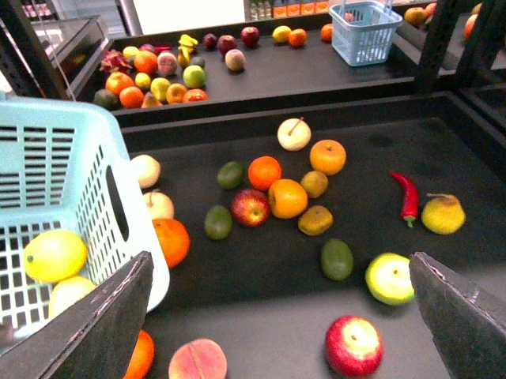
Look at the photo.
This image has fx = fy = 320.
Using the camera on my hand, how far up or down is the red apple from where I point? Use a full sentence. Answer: On the wrist cam picture, the red apple is away from where the fingers aim, vertically, by 31.5 centimeters down.
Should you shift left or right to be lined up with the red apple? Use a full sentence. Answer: Relative to the gripper, the red apple is on the right.
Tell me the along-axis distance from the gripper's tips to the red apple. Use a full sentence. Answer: Measured along the approach axis, the fingertips are short of the red apple by 18.3 centimeters.
